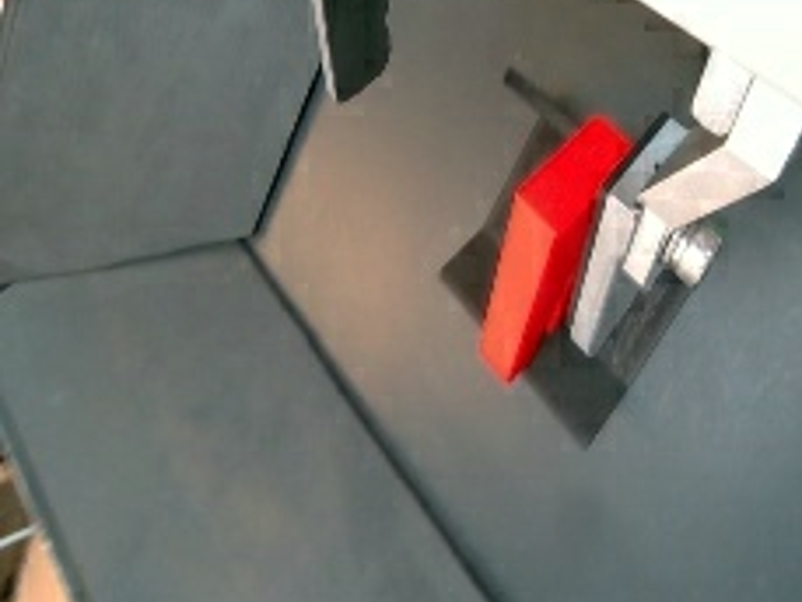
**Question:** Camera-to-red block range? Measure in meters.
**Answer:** 0.231 m.

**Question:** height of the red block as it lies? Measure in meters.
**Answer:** 0.118 m.

